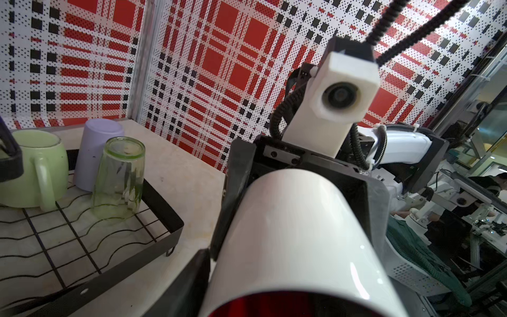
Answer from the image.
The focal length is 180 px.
If you stood in front of the camera, facing it, which way, left or right, would you turn your head to look straight at the lilac tumbler?
Right.
Does the pale green mug lie within pixel columns 0 to width / 2?
Yes.
